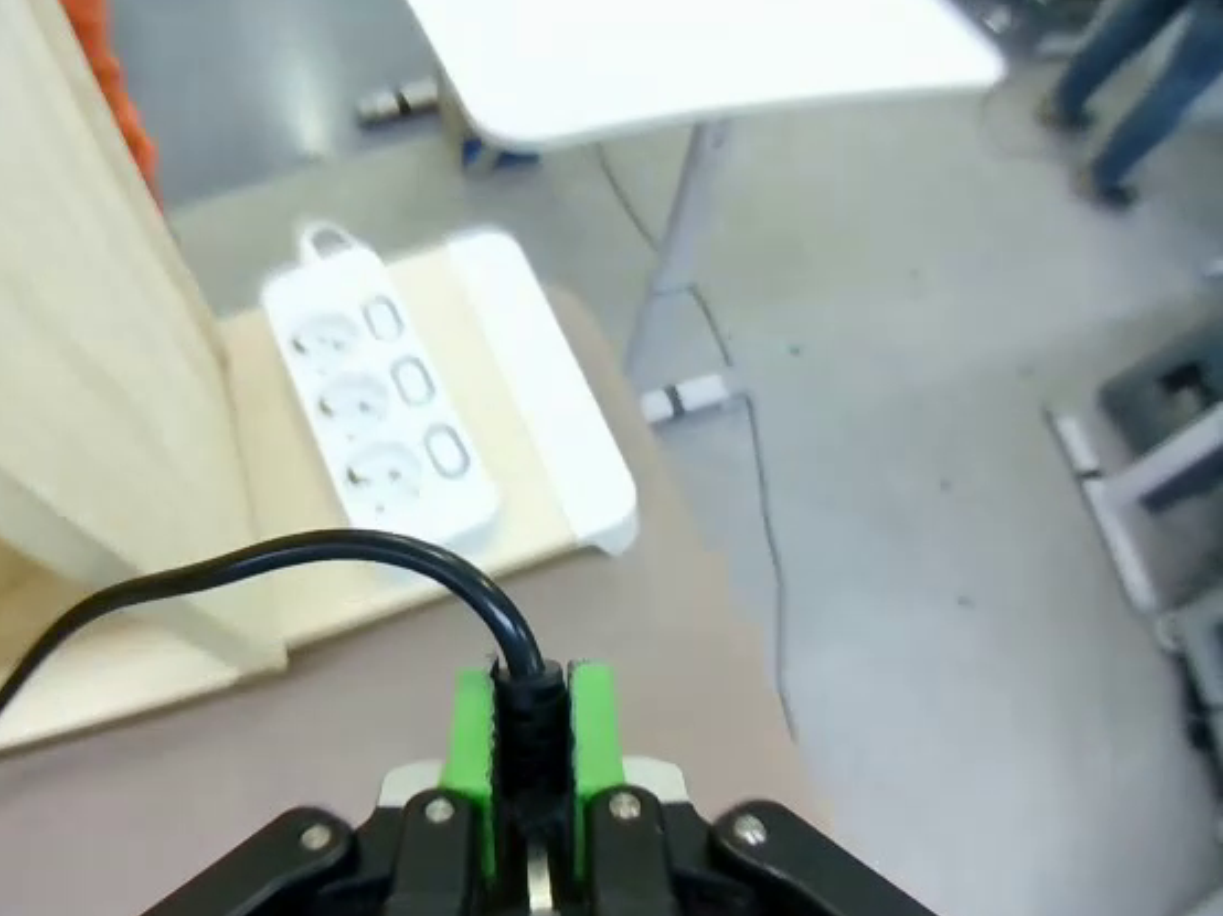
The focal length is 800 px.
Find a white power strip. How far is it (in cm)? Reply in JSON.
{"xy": [380, 409], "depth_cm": 38.5}
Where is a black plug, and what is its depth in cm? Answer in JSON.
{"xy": [522, 729], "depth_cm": 13.6}
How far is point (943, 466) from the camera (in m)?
1.48
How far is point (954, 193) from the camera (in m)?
1.79
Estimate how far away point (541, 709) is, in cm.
13.6
